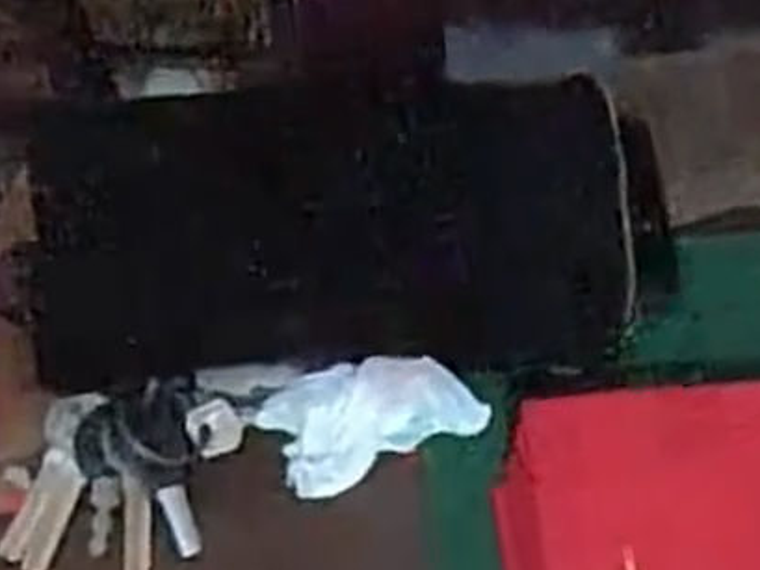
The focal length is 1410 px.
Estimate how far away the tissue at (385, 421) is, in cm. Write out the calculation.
Edges: (285, 481), (478, 398)
Real span ≈ 6.6 cm
Span in the image = √((478 - 285)² + (481 - 398)²) = 210 px
Distance = focal length × real span / span in the image = 1410 × 6.6 / 210 = 44.3 cm
